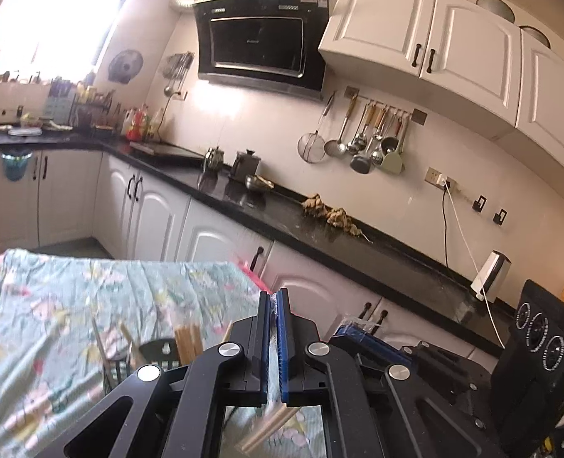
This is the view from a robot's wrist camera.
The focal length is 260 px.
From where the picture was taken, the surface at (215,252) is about 3.1 ft away.
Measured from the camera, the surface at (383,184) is 3.9 ft away.
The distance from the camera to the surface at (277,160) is 4.5 ft.
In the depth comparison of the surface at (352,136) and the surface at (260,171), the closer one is the surface at (352,136).
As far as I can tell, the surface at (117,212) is 4.0 ft from the camera.
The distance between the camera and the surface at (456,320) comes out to 2.0 ft.
